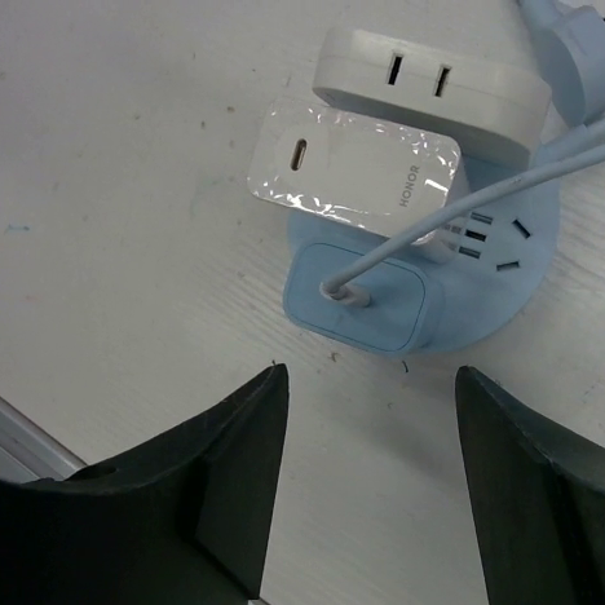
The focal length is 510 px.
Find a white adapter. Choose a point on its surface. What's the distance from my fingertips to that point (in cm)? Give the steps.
Where the fingertips would meet: pixel (371, 379), depth ≈ 14.9 cm
White adapter: pixel (478, 102), depth ≈ 12.3 cm
Forward = object depth - fingertip depth = 12.3 - 14.9 = -2.6 cm
Right of the fingertips ≈ 2.6 cm
Down from the fingertips ≈ -7.0 cm
Distance = sqrt(forward^2 + right^2 + down^2) = sqrt((-2.6)^2 + 2.6^2 + (-7.0)^2) = 7.9 cm
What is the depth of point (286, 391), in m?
0.150
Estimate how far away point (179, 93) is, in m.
0.237
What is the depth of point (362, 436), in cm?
21.8
